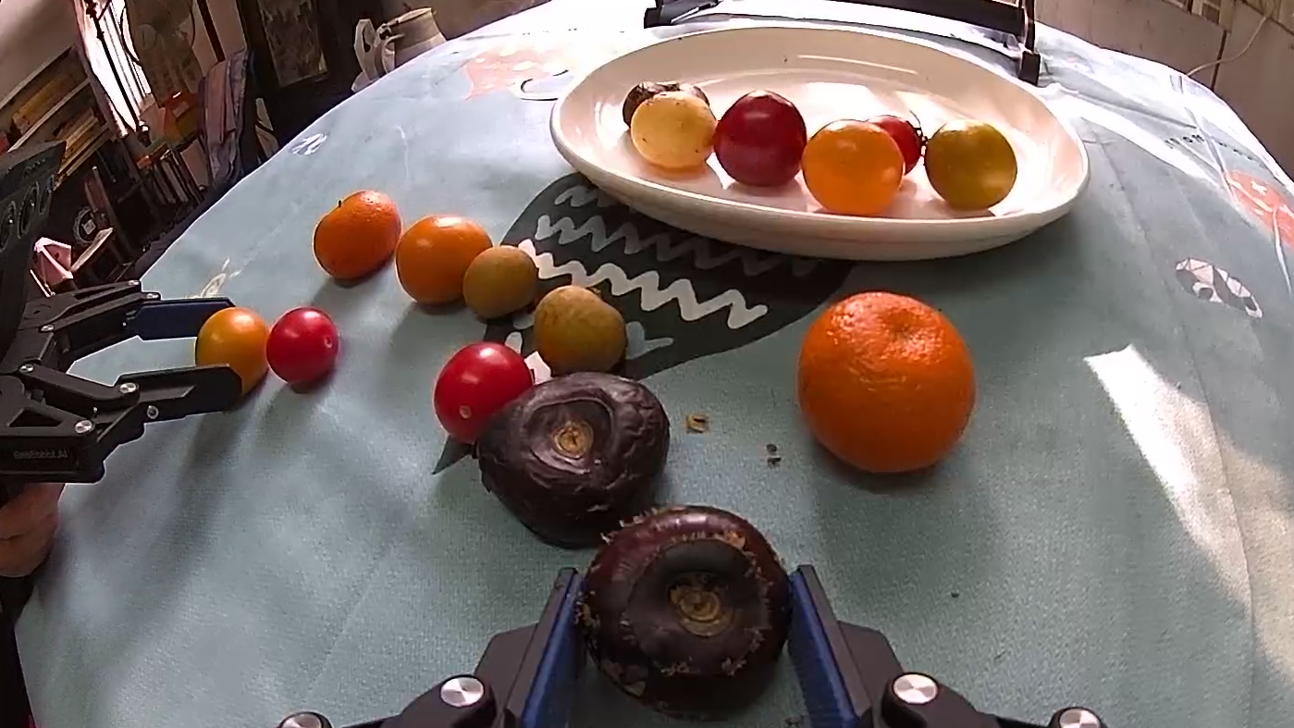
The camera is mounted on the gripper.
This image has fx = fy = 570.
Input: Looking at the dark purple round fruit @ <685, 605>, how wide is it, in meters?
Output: 0.041 m.
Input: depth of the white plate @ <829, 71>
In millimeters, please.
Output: 299 mm.
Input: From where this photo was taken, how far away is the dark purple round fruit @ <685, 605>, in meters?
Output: 0.106 m.
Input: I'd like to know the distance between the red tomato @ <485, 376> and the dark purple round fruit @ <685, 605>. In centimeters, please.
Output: 8.2 cm.
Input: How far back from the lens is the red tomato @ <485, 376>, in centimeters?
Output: 14.5 cm.
